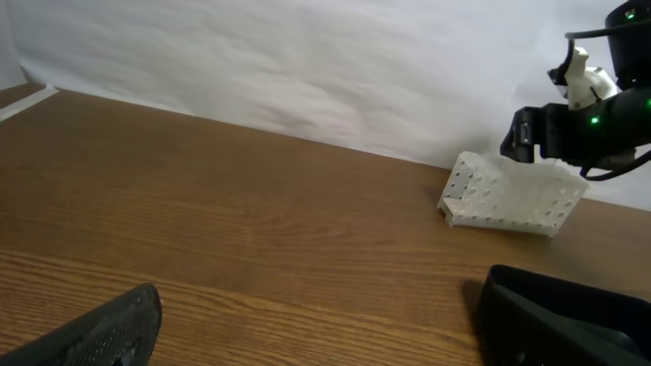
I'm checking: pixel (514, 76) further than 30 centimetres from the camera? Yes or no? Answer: Yes
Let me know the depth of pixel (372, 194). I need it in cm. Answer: Maybe 50.5 centimetres.
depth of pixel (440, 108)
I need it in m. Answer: Roughly 0.588 metres from the viewpoint.
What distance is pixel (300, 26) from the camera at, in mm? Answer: 538 millimetres, roughly.
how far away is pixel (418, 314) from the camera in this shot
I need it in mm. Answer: 324 millimetres from the camera.
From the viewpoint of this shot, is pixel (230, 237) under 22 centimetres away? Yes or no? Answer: No
